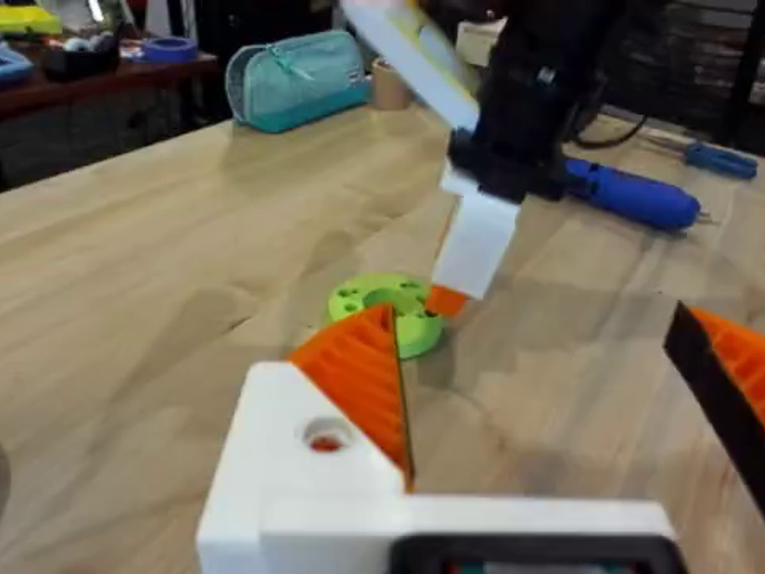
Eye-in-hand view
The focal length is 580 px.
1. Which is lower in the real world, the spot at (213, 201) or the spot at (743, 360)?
It's the spot at (213, 201).
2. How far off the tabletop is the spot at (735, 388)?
Its height is 21.4 centimeters.
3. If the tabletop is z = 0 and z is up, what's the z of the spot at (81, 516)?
It's 0.0 centimeters up.
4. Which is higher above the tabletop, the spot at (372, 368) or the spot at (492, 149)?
The spot at (372, 368) is higher.
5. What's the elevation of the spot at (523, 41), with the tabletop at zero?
It's 22.1 centimeters up.
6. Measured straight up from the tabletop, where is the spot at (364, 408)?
Its height is 21.4 centimeters.
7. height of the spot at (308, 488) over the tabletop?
Its height is 21.9 centimeters.
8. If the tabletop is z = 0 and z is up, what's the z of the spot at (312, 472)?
Its height is 21.9 centimeters.
